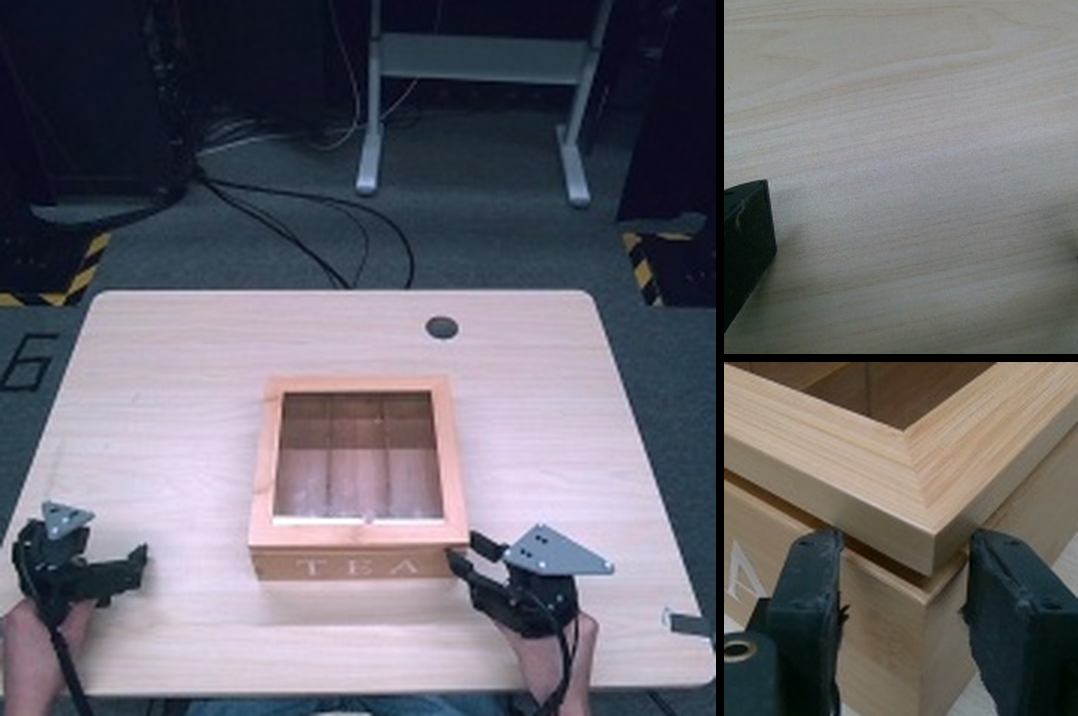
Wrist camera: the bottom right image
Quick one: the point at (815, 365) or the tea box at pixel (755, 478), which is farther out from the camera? the point at (815, 365)
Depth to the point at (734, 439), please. roughly 9.6 cm
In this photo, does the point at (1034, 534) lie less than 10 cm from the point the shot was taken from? no
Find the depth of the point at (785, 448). roughly 9.3 cm
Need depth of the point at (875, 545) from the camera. roughly 8.9 cm
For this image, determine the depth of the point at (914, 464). roughly 9.0 cm
